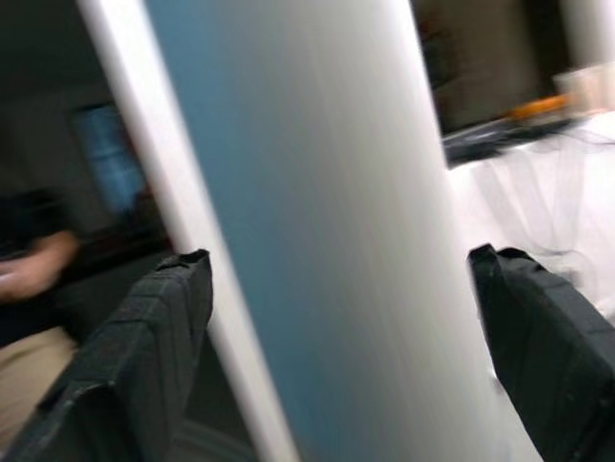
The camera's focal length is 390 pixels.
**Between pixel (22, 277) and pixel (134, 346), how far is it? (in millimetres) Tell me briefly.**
Around 1066 millimetres, point to point.

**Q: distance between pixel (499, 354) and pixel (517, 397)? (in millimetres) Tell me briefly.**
Estimated: 9 millimetres.

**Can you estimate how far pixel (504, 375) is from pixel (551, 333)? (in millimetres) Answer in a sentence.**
The distance is about 21 millimetres.

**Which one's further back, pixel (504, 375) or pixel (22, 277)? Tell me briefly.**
Farther: pixel (22, 277)

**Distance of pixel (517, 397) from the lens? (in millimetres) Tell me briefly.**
Roughly 81 millimetres from the viewpoint.

